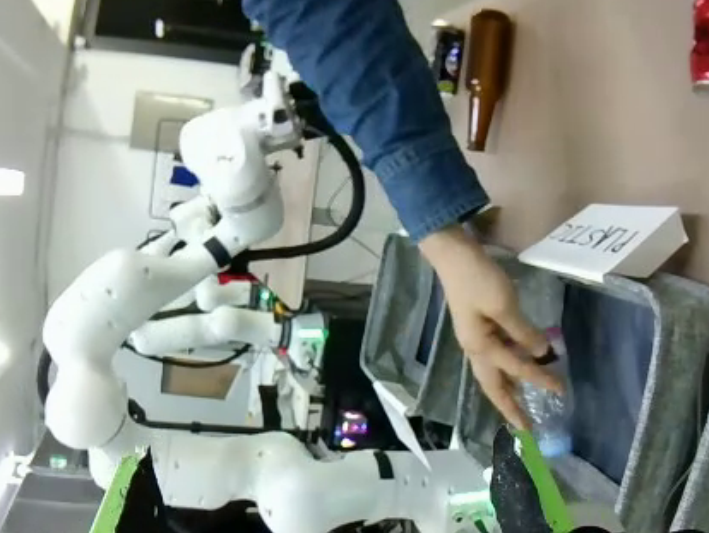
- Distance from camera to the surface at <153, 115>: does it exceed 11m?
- nope
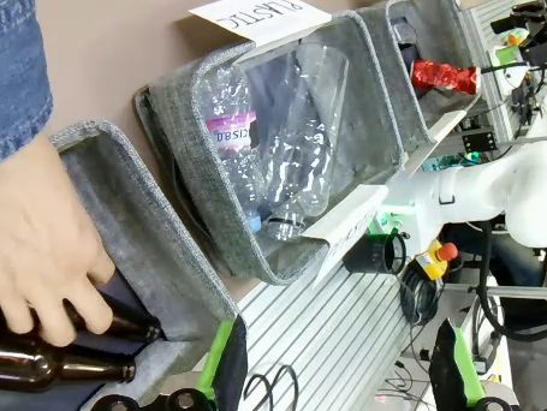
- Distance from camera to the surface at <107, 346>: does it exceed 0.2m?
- yep
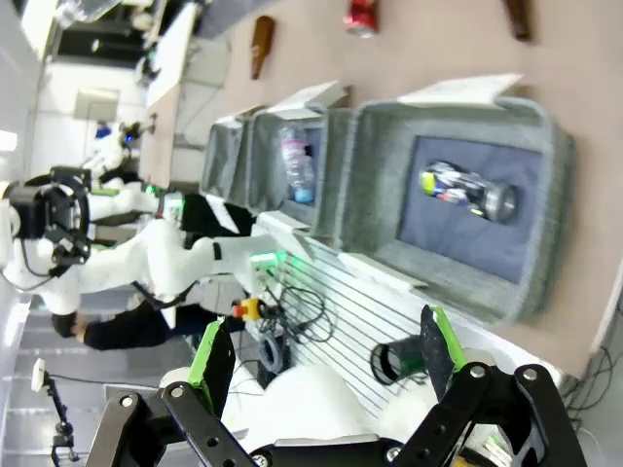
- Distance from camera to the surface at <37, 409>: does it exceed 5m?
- nope
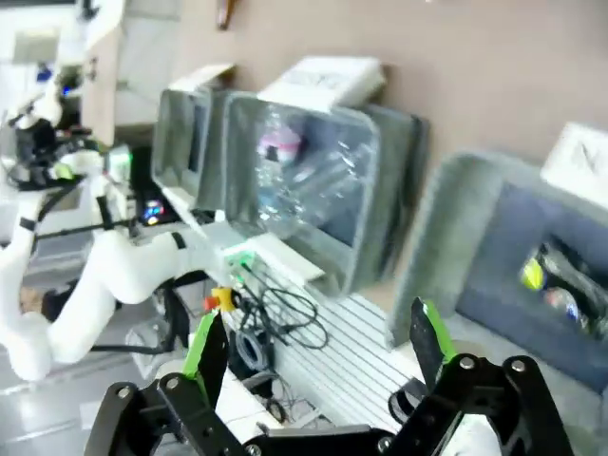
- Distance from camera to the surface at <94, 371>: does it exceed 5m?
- nope
